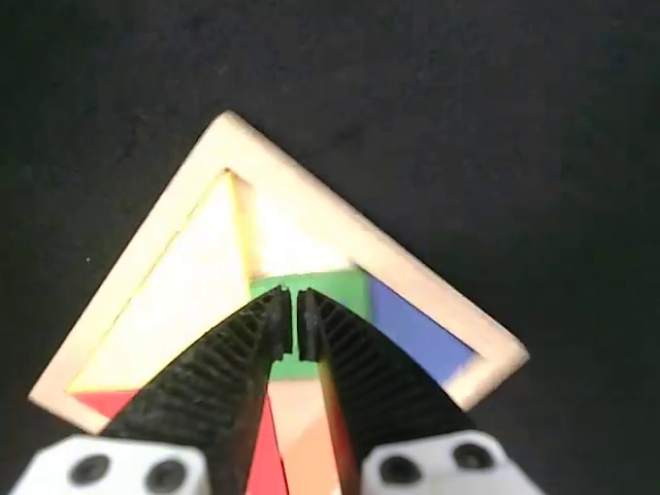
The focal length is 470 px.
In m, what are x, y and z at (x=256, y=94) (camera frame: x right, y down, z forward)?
(-0.020, -0.044, 0.141)

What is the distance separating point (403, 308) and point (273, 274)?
0.151 ft

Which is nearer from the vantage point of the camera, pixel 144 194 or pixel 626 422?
pixel 144 194

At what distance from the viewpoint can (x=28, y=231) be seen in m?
0.155

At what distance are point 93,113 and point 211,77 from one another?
0.038m

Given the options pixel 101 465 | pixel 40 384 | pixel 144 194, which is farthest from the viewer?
pixel 40 384

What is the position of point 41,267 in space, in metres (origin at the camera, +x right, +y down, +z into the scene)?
(-0.096, 0.009, 0.160)

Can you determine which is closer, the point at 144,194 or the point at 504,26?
the point at 504,26

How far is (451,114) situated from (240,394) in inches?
3.94

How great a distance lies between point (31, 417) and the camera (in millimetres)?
182

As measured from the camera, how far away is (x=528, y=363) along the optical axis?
0.174 metres

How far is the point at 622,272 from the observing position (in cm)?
16.1

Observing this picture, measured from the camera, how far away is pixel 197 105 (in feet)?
0.468

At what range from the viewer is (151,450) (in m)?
0.075

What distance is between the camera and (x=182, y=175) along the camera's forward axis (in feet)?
0.478

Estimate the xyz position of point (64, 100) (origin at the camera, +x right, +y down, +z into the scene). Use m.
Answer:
(-0.078, -0.042, 0.142)

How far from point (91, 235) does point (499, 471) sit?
0.456ft

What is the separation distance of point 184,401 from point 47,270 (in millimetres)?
100

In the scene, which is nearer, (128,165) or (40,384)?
(128,165)

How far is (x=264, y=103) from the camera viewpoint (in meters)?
0.142

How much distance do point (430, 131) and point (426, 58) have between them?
0.021 m

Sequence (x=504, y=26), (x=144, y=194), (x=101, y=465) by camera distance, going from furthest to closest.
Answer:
1. (x=144, y=194)
2. (x=504, y=26)
3. (x=101, y=465)

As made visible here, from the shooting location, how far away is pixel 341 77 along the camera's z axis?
13.7 cm
